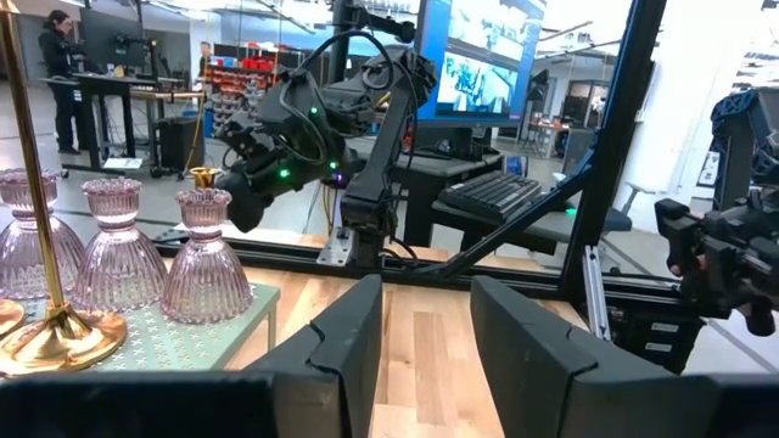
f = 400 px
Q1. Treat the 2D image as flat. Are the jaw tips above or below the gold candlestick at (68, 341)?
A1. above

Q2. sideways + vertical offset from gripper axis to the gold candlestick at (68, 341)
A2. left: 8.4 inches / down: 3.8 inches

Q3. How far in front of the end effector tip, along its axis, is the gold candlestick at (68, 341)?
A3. 4.2 inches

